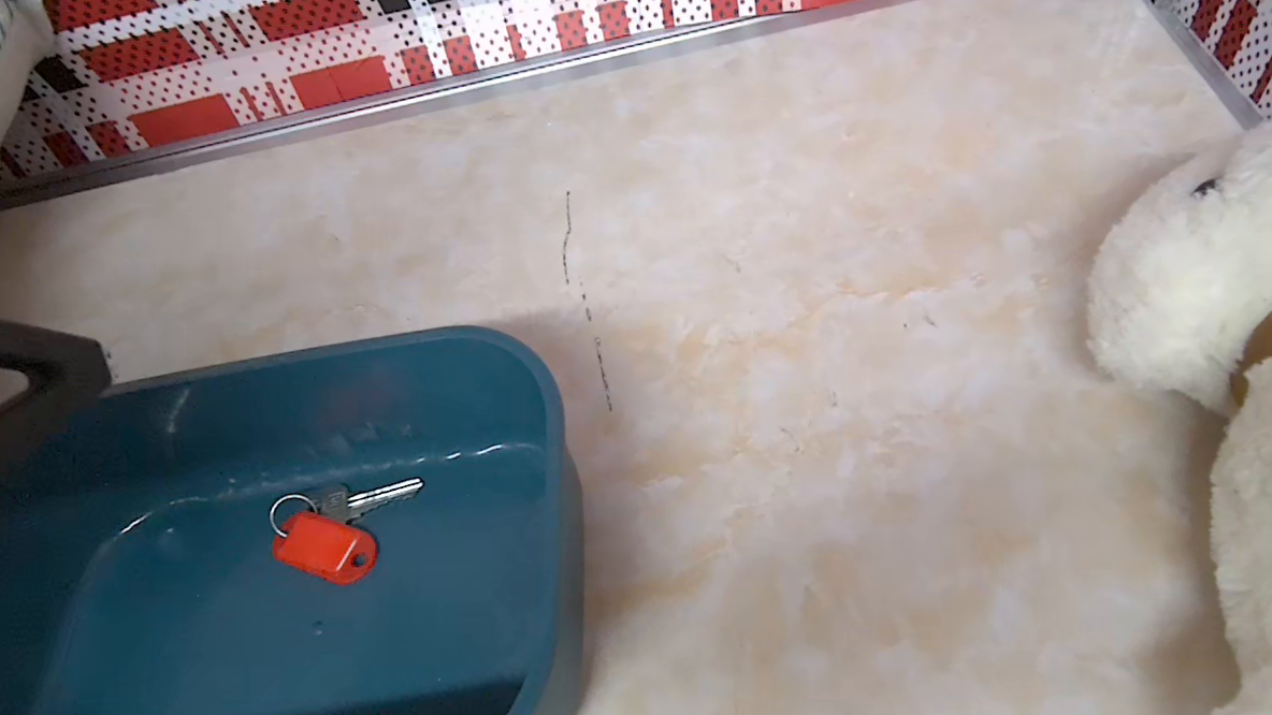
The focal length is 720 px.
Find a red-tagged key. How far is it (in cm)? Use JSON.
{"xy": [334, 551], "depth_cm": 30.7}
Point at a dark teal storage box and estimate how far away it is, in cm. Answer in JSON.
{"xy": [104, 695], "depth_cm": 29.5}
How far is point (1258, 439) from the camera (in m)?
0.238
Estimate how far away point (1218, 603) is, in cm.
26.7
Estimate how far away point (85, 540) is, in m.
0.322
